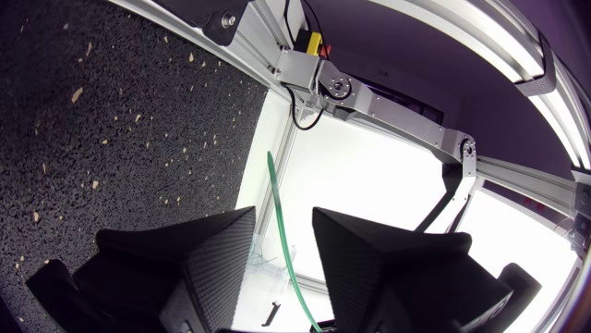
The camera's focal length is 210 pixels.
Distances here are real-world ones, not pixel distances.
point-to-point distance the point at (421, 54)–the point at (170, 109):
243 centimetres
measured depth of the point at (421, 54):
171 centimetres
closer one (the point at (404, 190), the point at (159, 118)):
the point at (159, 118)
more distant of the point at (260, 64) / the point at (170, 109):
the point at (260, 64)
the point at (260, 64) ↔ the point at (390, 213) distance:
74 centimetres
